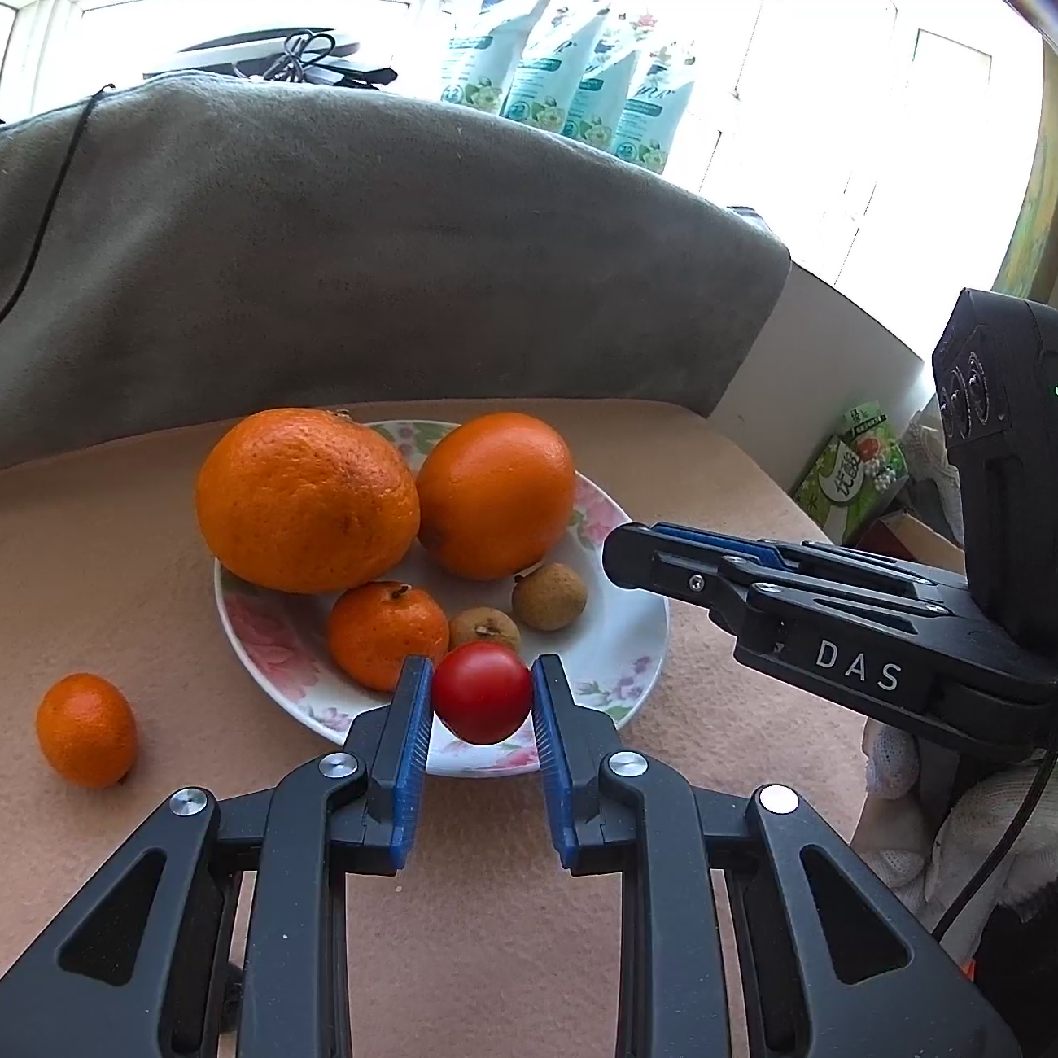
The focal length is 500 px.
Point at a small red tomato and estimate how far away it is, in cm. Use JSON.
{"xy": [481, 692], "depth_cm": 11.0}
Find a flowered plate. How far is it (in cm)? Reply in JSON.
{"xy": [612, 652], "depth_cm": 18.5}
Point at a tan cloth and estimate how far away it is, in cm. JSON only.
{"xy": [449, 927], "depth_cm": 11.7}
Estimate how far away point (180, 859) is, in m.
0.051
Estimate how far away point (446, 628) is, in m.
0.167
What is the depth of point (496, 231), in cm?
22.5
